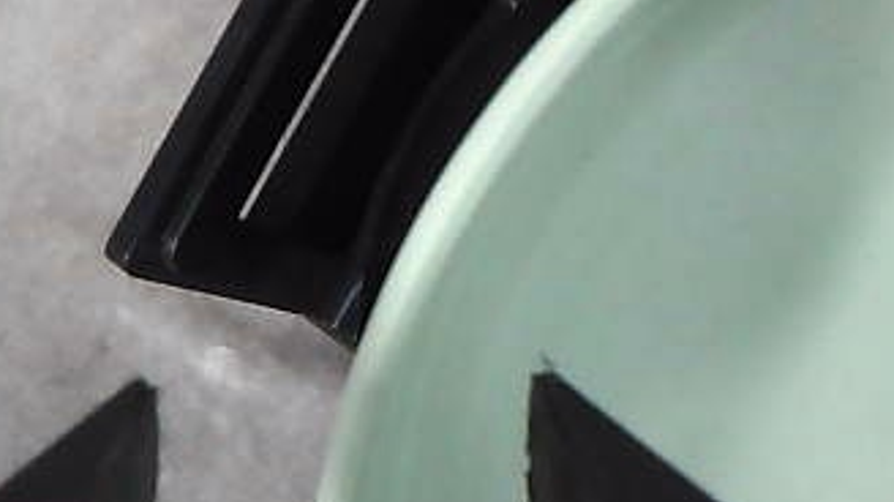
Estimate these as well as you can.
the green plate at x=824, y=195 left/right from fingers (centimetres)	right: 7
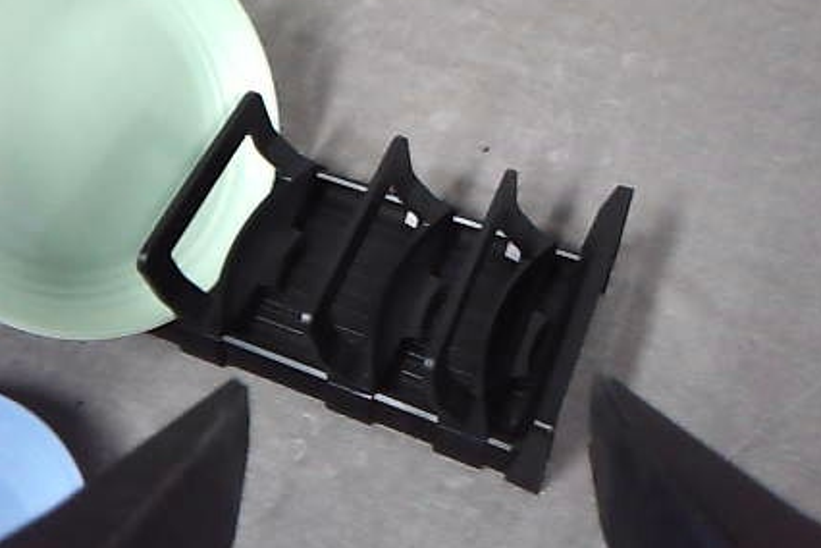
the green plate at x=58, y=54 left/right from fingers (centimetres)	left: 17
